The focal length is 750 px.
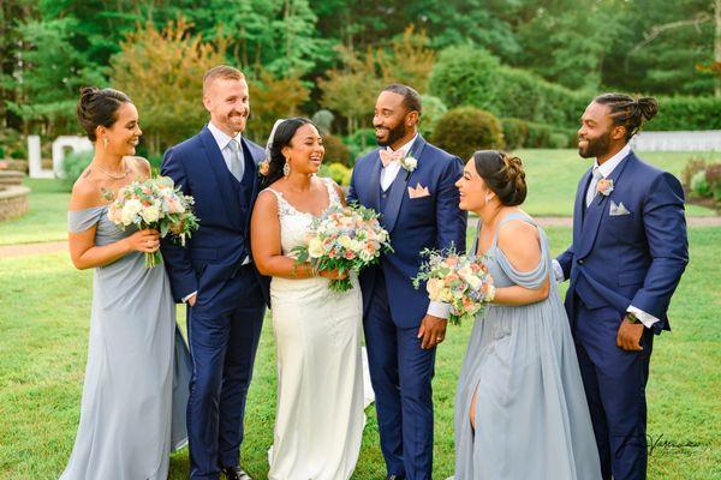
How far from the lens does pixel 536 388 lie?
12.8ft

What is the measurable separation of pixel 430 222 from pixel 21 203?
1633 cm

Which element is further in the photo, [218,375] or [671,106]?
[671,106]

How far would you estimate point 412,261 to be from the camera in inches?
178

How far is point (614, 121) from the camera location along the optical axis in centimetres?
405

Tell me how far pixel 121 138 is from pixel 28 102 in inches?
1571

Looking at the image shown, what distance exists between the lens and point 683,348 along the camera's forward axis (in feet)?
25.3

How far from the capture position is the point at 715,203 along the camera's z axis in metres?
16.8

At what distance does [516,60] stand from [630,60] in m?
6.67

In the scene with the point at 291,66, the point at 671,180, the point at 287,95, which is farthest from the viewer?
the point at 291,66

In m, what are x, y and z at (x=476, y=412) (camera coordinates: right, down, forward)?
(0.61, 0.90, 3.94)

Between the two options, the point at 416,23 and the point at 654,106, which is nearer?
the point at 654,106

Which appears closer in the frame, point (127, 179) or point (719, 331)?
point (127, 179)

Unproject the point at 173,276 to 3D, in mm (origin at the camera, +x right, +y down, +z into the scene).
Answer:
(-1112, 218, 4473)

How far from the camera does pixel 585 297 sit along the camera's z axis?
4188 millimetres

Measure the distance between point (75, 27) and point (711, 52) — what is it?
32352 millimetres

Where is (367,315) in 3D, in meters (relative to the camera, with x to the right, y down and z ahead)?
(0.04, 0.47, 4.70)

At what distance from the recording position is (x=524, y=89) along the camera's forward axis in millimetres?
30172

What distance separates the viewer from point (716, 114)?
31250mm

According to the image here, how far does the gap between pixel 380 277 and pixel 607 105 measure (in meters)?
1.66

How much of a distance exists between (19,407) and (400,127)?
402 cm

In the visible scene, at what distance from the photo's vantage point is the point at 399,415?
186 inches

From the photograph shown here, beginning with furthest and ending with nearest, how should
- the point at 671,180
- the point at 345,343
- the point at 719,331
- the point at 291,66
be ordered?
the point at 291,66 → the point at 719,331 → the point at 345,343 → the point at 671,180
